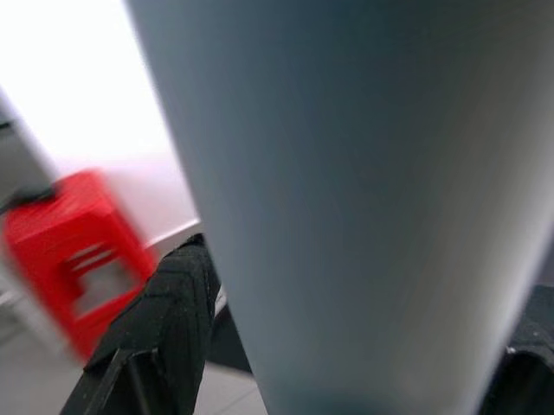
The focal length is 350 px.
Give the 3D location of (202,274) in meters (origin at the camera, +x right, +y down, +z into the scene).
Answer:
(-0.016, 0.016, 0.077)

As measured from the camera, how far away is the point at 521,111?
0.148 ft

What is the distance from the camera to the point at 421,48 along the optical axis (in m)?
0.042

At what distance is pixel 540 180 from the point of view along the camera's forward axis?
0.154 feet

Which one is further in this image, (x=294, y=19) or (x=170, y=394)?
(x=170, y=394)

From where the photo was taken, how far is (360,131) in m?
0.045

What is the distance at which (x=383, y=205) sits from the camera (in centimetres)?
4.8

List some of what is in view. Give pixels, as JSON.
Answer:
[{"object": "red stool", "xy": [74, 252]}]

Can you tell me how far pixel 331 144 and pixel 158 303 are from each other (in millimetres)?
46

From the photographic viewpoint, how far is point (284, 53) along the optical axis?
4.3cm

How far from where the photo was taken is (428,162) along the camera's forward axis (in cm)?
4.6

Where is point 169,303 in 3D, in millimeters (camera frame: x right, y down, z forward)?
(-20, 19, 68)

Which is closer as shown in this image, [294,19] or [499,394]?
[294,19]

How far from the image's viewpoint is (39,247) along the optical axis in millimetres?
851

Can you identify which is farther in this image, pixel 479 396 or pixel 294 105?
pixel 479 396

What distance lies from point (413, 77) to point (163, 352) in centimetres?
5.9
